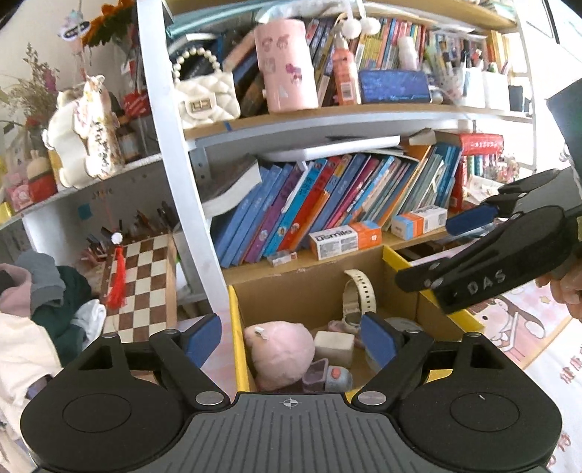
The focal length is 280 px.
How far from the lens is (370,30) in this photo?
1.101ft

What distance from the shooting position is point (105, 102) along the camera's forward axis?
0.361 metres

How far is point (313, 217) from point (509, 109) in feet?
1.960

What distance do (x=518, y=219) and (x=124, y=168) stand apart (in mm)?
550

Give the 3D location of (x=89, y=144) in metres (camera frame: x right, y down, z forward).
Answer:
(-0.297, -0.139, 0.312)

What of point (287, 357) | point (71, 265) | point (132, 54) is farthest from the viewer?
point (71, 265)

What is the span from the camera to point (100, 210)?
25.50 inches

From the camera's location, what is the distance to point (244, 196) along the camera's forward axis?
1.747 feet

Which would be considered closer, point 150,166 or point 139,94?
point 139,94

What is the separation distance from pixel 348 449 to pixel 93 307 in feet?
1.580

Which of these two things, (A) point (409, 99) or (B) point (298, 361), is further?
(A) point (409, 99)

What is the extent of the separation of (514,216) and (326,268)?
278 mm

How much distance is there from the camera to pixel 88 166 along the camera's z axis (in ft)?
1.003

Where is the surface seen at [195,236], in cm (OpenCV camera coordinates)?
(-15.8, -0.2, 44.1)

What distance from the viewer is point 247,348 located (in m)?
0.299

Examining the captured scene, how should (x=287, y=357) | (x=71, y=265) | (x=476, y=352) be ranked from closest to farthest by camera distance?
1. (x=476, y=352)
2. (x=287, y=357)
3. (x=71, y=265)

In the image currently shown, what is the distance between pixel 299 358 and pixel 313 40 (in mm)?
547

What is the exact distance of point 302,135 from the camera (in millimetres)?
667

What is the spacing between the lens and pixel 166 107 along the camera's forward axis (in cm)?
35.7

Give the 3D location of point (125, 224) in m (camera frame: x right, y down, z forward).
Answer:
(-0.452, -0.038, 0.662)

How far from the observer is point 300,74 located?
1.250 feet

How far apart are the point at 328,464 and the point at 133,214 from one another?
0.780 m

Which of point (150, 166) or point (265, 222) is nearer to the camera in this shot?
point (265, 222)
